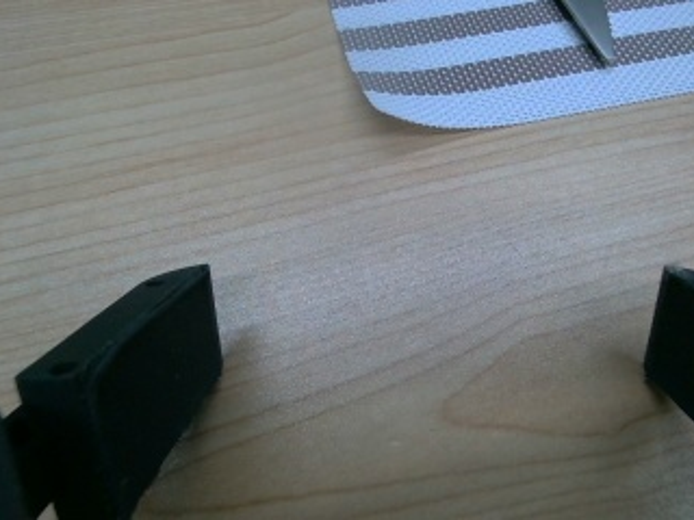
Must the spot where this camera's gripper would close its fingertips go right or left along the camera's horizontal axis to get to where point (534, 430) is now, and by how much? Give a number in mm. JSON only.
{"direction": "right", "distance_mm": 18}

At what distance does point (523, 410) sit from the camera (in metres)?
0.092

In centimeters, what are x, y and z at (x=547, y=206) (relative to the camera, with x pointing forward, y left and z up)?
(11.3, -5.0, 1.3)

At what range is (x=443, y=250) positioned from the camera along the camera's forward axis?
4.32 inches

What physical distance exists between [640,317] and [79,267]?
0.129 metres

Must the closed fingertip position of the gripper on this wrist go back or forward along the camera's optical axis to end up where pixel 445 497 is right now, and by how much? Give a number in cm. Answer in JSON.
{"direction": "back", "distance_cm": 2.6}

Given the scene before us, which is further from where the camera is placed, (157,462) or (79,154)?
(79,154)

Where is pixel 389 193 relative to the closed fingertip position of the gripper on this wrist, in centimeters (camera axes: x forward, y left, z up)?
(0.6, 0.9, 2.4)

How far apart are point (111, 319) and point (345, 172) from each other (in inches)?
2.67

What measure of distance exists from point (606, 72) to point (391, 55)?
63mm

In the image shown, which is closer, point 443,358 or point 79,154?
point 443,358

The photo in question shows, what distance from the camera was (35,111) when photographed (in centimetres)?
13.8

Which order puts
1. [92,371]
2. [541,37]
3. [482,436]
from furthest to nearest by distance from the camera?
[541,37]
[482,436]
[92,371]

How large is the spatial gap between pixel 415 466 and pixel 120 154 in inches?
4.21

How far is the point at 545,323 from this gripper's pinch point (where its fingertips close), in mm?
28

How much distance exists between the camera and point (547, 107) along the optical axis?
4.96 inches

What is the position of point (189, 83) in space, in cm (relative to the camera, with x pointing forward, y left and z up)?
(14.0, 4.5, 5.1)

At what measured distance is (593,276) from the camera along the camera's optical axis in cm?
10.4

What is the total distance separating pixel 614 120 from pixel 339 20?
8.8 centimetres

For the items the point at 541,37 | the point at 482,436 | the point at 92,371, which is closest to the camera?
the point at 92,371

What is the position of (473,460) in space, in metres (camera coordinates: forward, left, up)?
(0.089, -0.025, -0.039)

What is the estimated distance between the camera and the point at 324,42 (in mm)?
144

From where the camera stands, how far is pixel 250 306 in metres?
0.107

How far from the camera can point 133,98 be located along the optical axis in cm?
13.8

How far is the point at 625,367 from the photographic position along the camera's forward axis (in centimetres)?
9.4

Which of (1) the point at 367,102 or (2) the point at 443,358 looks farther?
(1) the point at 367,102

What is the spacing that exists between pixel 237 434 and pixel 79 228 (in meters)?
0.065
